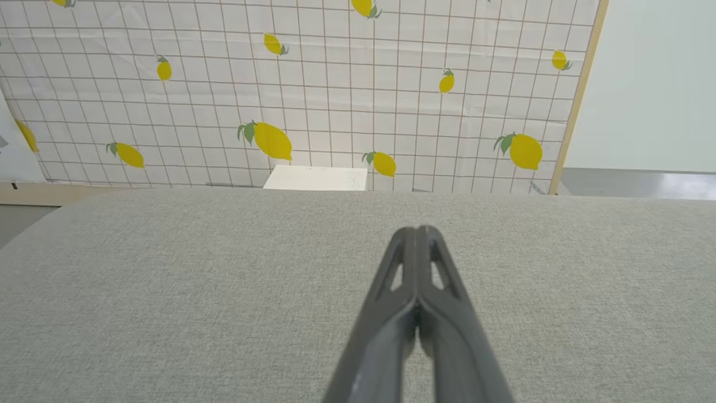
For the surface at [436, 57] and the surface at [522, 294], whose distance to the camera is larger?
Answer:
surface at [436, 57]
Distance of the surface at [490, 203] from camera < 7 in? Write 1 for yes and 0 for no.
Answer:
0
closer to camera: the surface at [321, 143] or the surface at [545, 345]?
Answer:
surface at [545, 345]
